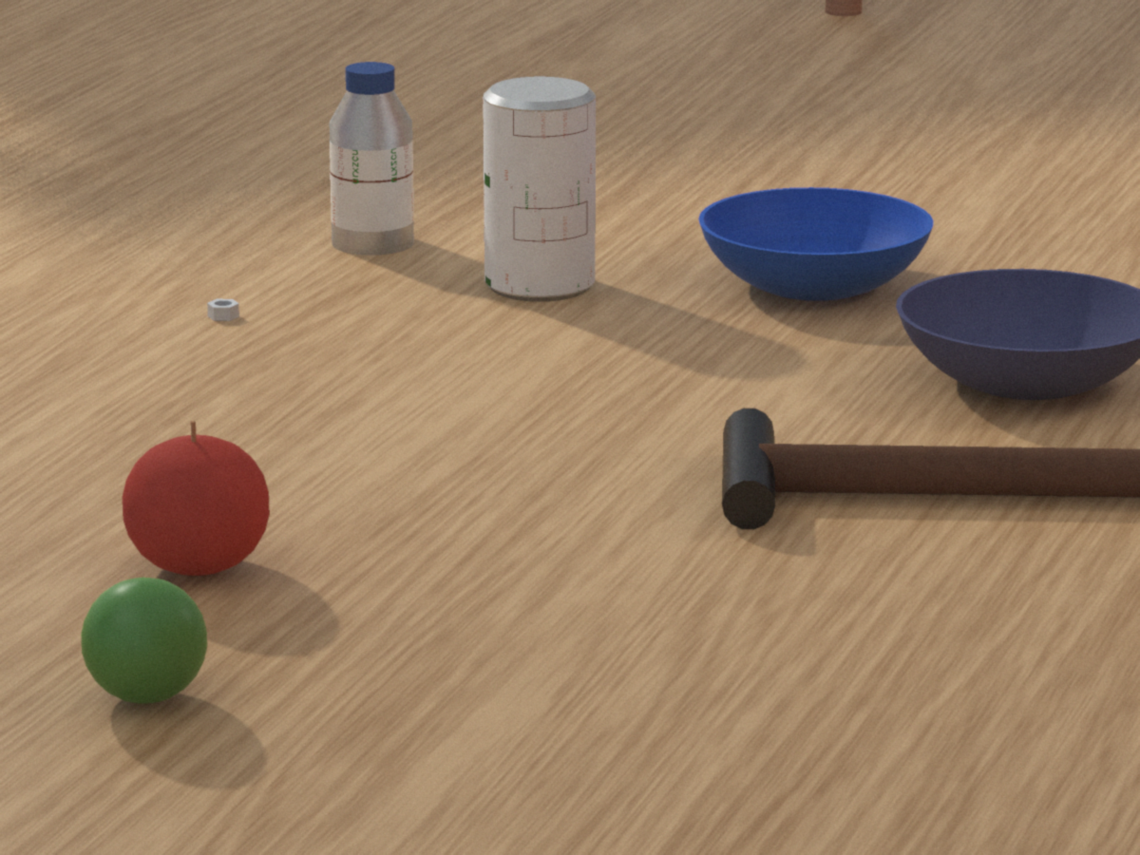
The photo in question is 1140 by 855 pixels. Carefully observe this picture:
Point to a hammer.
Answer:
[905,469]

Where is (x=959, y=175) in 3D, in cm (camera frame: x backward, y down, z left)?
(-261.4, -16.5, -25.6)

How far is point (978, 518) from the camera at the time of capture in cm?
202.1

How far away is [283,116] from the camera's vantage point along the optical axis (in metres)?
2.75

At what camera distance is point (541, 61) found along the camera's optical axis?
289.7 cm

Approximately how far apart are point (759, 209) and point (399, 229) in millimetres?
221

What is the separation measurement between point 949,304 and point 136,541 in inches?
21.80

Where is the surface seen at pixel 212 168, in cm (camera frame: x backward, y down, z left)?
(-262.9, -17.1, 23.6)

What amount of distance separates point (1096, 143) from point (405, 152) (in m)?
0.52

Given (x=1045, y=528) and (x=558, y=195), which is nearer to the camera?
(x=1045, y=528)

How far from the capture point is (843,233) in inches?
95.71

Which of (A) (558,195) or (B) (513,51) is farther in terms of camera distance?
(B) (513,51)

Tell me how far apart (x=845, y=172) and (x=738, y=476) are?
65.2 cm

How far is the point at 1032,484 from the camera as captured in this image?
2.04 m

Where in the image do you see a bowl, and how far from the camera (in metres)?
(1025,323), 2.270 metres

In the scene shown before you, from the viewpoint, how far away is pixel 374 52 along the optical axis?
292.1 cm

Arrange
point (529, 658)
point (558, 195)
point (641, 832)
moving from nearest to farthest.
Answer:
point (641, 832) < point (529, 658) < point (558, 195)

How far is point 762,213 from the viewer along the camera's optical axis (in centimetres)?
243.1

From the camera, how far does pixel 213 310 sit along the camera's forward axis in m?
2.32
